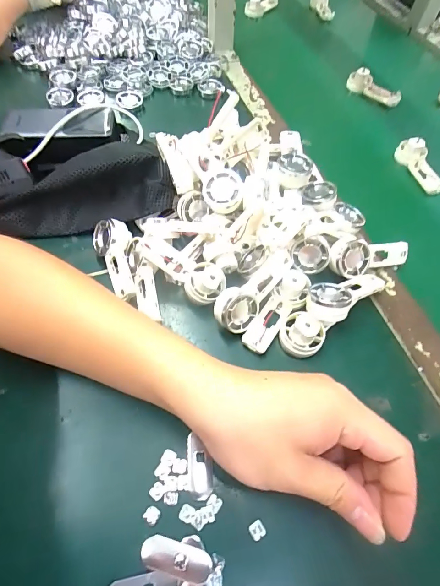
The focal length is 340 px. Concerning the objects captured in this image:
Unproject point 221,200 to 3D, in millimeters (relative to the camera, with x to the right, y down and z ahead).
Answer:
(1, -94, 345)

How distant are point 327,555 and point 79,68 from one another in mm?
676

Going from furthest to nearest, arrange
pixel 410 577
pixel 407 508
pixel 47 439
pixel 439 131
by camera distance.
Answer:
pixel 439 131 → pixel 47 439 → pixel 410 577 → pixel 407 508

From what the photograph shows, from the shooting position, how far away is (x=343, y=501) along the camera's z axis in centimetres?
20.3

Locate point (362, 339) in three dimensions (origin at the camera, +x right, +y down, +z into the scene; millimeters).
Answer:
(139, 45, 332)

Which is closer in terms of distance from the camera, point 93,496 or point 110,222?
point 93,496

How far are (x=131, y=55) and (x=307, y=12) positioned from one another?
45.1 centimetres

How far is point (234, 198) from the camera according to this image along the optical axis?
13.50 inches

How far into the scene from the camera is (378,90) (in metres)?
0.554

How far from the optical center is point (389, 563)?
24.7 cm

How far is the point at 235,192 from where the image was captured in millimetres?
346

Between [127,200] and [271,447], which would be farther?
[127,200]

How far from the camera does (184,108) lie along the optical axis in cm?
53.4

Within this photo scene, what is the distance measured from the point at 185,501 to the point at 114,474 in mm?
61

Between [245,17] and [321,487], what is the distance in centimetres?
87.1

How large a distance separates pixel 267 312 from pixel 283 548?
190mm

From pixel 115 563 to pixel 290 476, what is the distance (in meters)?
0.150

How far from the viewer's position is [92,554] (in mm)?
245

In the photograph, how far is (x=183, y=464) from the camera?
0.272m

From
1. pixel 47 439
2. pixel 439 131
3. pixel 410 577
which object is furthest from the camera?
pixel 439 131

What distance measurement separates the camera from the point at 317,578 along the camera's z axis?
9.38 inches

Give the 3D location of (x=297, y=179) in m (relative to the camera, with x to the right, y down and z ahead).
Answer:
(0.085, -0.125, 0.374)

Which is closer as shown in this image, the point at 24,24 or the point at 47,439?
the point at 47,439
